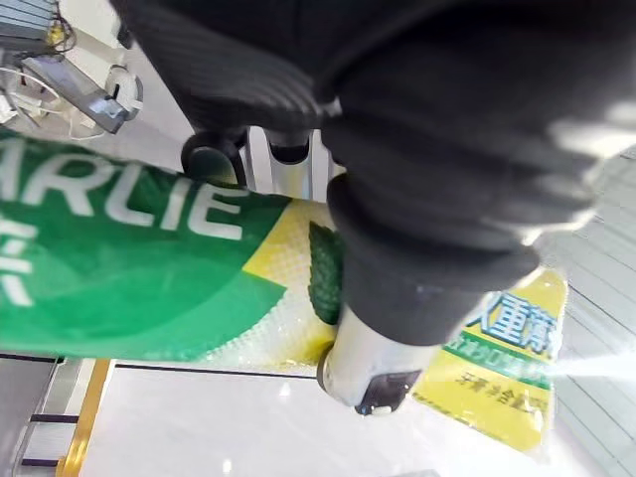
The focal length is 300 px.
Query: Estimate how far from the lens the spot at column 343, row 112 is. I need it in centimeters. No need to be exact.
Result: 6 cm
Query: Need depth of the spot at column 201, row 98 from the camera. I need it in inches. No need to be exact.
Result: 3 in
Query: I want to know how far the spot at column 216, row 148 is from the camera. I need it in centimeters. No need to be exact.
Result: 10 cm
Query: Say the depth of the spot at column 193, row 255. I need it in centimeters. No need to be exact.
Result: 6 cm
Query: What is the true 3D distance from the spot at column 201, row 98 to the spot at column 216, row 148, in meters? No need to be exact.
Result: 0.03 m
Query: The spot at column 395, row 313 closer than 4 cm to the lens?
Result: no
